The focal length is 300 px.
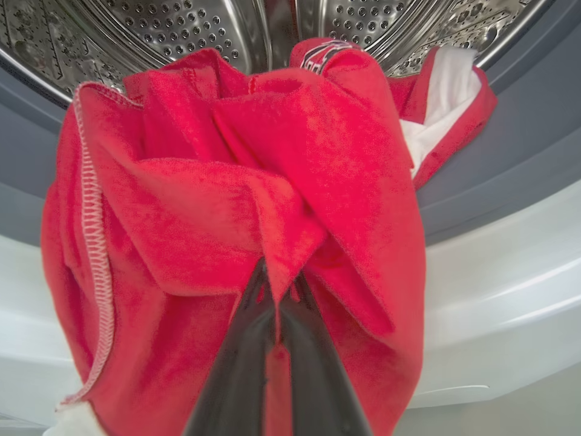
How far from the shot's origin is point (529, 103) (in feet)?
0.37

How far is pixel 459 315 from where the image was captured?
0.18 meters

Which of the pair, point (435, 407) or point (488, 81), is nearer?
point (488, 81)

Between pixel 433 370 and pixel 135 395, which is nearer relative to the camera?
pixel 135 395

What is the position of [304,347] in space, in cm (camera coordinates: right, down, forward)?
(0.3, 3.0, 6.7)

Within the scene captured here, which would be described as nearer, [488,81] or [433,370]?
[488,81]

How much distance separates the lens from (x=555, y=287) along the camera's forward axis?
157 mm

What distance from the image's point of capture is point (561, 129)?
10.4cm

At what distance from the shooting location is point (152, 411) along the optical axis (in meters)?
0.14

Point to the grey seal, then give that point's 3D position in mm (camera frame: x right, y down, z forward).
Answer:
(534,121), at (92, -37, 111)

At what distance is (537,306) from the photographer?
0.537ft

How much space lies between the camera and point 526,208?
0.13 meters

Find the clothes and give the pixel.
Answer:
(238, 200)

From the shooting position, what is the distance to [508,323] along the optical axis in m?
0.17

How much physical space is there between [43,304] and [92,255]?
0.252 ft

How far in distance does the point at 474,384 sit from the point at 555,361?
0.248ft

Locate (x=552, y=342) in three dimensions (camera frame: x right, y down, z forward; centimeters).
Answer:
(19.3, 9.1, 20.6)

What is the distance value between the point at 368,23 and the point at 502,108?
1.035ft

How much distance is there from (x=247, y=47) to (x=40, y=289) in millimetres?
359
